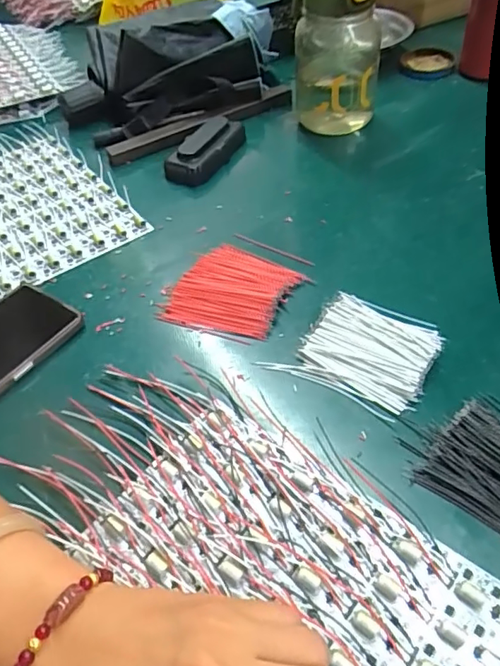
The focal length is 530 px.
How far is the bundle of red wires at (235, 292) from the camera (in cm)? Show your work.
Endpoints: (159, 318), (310, 281)
Real size ≈ 12.9 cm
Apparent size = √((310 - 159)² + (318 - 281)²) = 155 px
Depth = focal length × real size / apparent size = 530 × 12.9 / 155 = 44.1 cm
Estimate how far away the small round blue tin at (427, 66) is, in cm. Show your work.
Endpoints: (399, 64), (455, 64)
Real size ≈ 7.2 cm
Apparent size = 455 - 399 = 56 px
Depth = focal length × real size / apparent size = 530 × 7.2 / 56 = 68.1 cm
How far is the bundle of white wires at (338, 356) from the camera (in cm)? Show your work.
Endpoints: (255, 362), (394, 421)
Real size ≈ 10.9 cm
Apparent size = √((394 - 255)² + (421 - 362)²) = 151 px
Depth = focal length × real size / apparent size = 530 × 10.9 / 151 = 38.3 cm
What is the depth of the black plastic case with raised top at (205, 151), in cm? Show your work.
Endpoints: (173, 183), (238, 121)
Real size ≈ 9.9 cm
Apparent size = √((238 - 173)² + (183 - 121)²) = 90 px
Depth = focal length × real size / apparent size = 530 × 9.9 / 90 = 58.3 cm
